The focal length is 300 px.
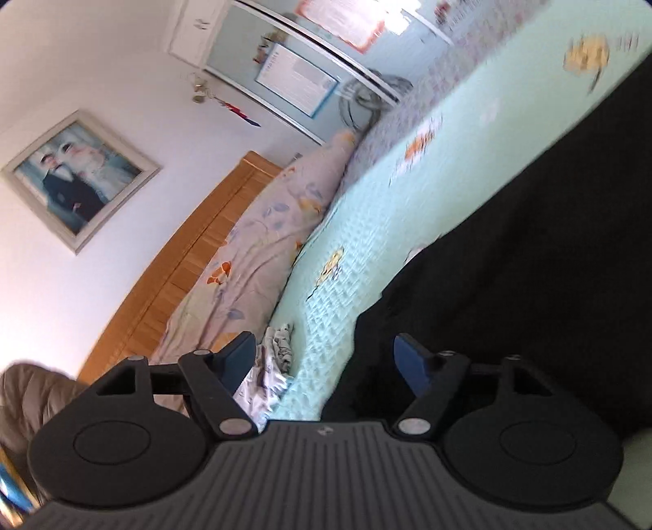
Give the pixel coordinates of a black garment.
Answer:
(530, 253)

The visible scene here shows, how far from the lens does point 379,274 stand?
37.4cm

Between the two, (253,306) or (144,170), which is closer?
(253,306)

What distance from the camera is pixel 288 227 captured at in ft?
3.546

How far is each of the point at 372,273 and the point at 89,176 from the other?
1.861m

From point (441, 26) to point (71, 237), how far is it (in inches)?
104.02

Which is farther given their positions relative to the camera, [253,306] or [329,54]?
[329,54]

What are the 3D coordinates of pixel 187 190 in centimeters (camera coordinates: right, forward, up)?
(-86.8, 171.3, 47.5)

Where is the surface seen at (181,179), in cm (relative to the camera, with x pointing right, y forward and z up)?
(-92.0, 171.8, 54.8)

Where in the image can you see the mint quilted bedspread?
[367,228]

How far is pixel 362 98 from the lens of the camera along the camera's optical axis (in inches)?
83.61

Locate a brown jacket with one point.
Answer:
(25, 400)

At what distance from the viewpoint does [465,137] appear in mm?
366

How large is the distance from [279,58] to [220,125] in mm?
743

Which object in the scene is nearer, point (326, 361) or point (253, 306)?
point (326, 361)

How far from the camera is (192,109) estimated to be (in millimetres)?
1991

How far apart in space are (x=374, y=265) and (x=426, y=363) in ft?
1.012

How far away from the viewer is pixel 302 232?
3.592ft

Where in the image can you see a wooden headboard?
(183, 265)

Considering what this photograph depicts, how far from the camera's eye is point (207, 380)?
0.075 m

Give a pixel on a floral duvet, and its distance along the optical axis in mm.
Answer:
(253, 253), 1008 mm

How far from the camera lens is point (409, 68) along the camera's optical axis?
1.837m
